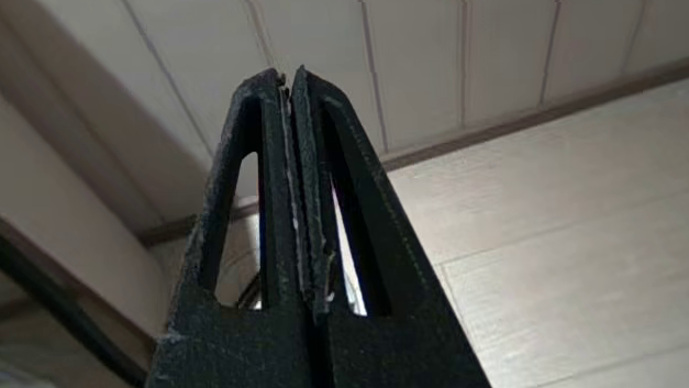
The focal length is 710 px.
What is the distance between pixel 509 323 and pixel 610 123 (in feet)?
1.122

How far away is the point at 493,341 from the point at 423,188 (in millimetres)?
236

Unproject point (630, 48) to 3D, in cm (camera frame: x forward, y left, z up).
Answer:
(107.1, -40.2, 21.1)

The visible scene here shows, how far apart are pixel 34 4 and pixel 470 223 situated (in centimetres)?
68.4

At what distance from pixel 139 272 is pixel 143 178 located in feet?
0.457

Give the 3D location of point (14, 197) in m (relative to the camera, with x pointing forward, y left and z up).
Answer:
(0.656, 0.325, -0.005)

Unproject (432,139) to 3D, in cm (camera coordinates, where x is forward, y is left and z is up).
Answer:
(111.5, -12.9, 8.6)

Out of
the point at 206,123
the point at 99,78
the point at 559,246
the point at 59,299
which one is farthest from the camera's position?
the point at 559,246

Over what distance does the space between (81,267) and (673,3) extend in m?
0.847

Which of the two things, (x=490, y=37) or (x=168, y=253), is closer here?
(x=490, y=37)

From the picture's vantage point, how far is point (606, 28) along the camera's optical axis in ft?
3.312

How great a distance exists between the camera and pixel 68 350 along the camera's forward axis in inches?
43.08

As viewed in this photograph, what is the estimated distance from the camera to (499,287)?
1.043 m

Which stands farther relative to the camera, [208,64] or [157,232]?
[157,232]

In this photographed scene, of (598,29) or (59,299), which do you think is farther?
(598,29)

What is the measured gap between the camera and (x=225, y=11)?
30.24 inches

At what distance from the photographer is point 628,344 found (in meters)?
1.002

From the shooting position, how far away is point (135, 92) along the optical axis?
2.744 ft

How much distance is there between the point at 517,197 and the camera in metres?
1.090

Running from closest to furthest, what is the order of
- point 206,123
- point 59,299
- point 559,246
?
point 59,299, point 206,123, point 559,246

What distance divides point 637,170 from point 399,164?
334 mm

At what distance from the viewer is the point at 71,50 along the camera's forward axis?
2.446 ft

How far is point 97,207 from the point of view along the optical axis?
913 mm
